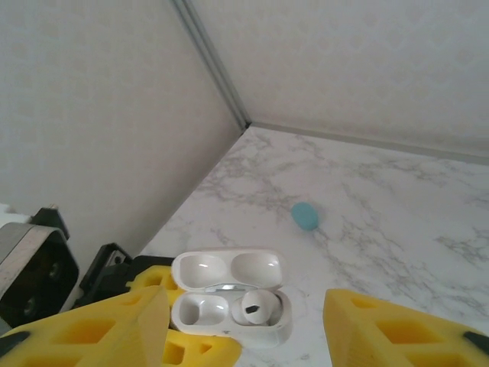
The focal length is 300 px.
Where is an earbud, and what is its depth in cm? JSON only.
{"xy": [258, 307], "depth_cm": 13.5}
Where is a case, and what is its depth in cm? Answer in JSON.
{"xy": [216, 277], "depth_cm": 15.3}
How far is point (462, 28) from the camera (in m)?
0.409
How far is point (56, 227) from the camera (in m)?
0.150
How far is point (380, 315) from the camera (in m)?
0.071
